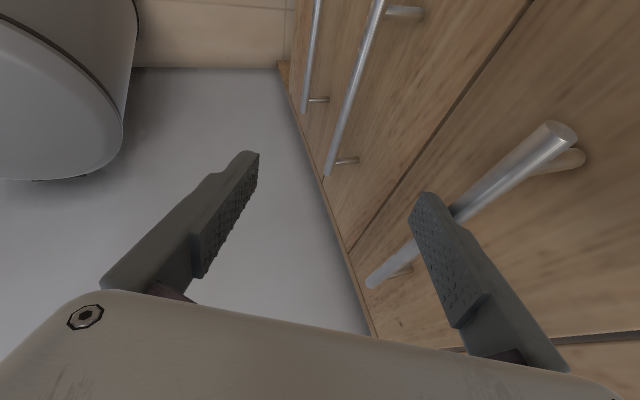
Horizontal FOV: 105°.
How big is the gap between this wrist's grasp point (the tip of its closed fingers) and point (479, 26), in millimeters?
127

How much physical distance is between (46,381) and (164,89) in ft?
2.30

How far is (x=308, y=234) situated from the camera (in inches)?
17.28

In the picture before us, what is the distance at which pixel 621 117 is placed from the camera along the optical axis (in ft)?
0.33

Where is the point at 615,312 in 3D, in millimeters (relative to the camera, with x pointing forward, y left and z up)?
(109, -131, -50)

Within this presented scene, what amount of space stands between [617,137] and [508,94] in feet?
0.17

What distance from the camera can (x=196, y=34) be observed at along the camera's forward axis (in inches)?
23.18

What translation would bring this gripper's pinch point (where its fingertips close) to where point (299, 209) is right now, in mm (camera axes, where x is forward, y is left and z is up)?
(318, 49, -25)

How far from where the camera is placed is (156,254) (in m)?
0.07

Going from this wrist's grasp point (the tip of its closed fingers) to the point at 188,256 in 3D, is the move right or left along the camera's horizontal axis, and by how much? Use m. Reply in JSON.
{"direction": "left", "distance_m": 0.053}

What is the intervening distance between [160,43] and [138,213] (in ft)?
1.43

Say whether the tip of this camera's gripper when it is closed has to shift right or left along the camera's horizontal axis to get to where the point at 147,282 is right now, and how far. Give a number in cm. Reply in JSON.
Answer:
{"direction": "left", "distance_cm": 5.2}

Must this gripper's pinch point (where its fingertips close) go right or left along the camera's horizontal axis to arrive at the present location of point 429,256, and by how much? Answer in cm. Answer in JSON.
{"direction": "right", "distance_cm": 4.2}

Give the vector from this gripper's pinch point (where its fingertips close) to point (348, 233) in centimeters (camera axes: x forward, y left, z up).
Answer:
(23.9, -3.4, -6.0)

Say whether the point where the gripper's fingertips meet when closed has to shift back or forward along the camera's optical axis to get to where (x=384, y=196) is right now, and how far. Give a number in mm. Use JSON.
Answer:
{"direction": "forward", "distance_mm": 126}

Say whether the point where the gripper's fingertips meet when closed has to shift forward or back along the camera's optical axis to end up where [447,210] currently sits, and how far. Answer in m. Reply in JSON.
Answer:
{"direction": "back", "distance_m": 0.020}

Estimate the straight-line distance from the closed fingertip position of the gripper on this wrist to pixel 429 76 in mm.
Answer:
121

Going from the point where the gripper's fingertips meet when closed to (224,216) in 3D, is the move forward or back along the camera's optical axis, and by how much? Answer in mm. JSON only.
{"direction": "back", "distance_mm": 50}

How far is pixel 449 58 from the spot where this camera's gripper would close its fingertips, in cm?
12.1

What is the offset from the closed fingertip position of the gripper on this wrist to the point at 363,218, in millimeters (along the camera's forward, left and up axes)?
(183, -47, -32)
